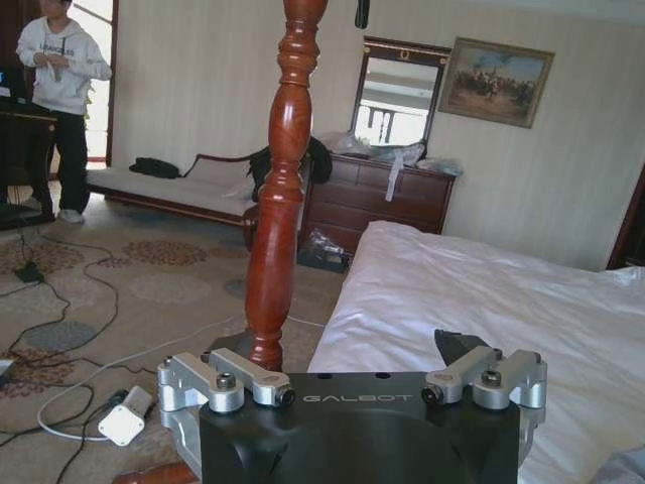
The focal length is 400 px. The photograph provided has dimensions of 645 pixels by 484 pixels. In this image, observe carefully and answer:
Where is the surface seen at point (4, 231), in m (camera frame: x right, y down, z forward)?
(-2.182, -0.108, 2.684)

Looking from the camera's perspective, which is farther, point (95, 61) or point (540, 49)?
point (540, 49)

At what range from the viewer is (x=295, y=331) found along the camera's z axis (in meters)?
2.08

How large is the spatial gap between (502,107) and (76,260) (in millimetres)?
3485

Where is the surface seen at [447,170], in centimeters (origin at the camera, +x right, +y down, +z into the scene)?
(98.3, -60.8, 315.8)

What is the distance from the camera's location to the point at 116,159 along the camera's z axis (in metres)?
4.08

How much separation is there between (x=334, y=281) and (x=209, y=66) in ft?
7.97

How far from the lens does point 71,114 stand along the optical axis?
2993mm

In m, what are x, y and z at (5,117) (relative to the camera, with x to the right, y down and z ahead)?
(-2.060, -0.838, 2.544)

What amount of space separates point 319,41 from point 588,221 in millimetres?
2891

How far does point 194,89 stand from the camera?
3.81 meters

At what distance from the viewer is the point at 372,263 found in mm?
1154

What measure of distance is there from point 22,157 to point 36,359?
2263 mm

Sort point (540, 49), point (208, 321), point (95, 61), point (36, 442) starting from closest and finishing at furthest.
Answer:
point (36, 442) → point (208, 321) → point (95, 61) → point (540, 49)

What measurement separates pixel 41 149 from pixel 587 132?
4397 millimetres

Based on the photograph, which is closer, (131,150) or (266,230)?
(266,230)

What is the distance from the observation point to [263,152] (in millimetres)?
3128

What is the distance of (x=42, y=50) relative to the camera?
2810 millimetres

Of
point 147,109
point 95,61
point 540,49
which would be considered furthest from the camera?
point 147,109

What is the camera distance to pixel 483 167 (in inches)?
140.77

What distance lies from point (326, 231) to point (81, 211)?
2.06m

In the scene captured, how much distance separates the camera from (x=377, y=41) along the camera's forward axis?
3405 millimetres

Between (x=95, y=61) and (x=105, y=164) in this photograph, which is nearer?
(x=95, y=61)
